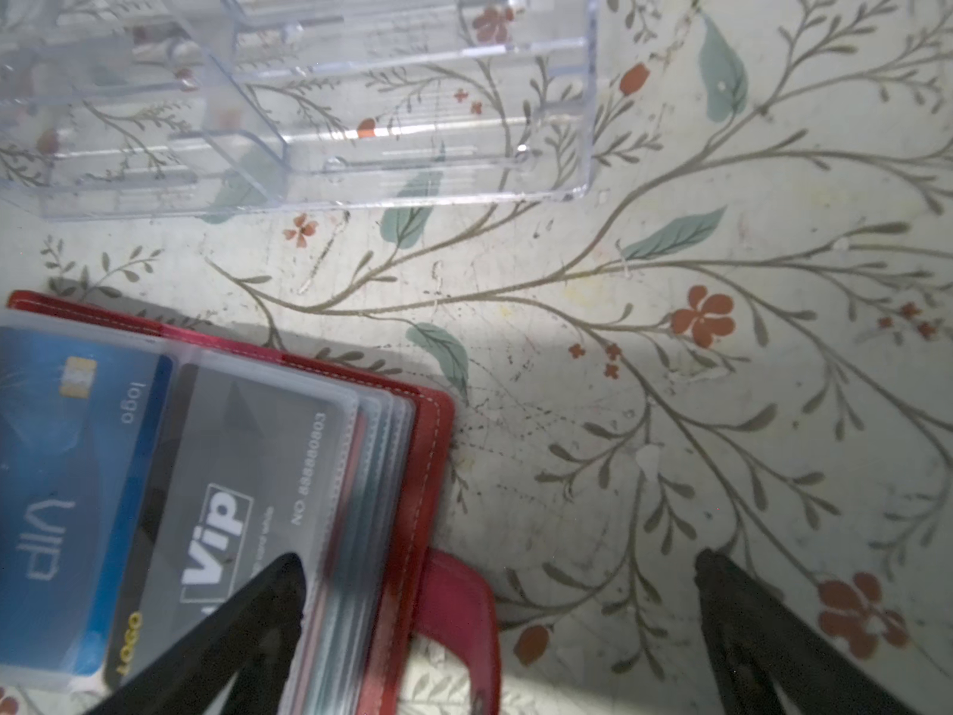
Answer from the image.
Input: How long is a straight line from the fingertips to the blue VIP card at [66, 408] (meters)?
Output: The Euclidean distance from the gripper fingertips to the blue VIP card at [66, 408] is 0.134 m.
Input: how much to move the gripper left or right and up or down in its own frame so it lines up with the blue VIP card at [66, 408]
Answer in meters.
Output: In the gripper's own frame, pointing the fingers straight at the blue VIP card at [66, 408] calls for a shift of 0.128 m to the left and 0.023 m up.
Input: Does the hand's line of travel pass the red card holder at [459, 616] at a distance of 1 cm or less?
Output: Nope
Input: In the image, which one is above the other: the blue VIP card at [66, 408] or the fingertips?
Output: In the image, the blue VIP card at [66, 408] is above the fingertips.
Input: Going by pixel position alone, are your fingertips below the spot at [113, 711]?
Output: Nope.
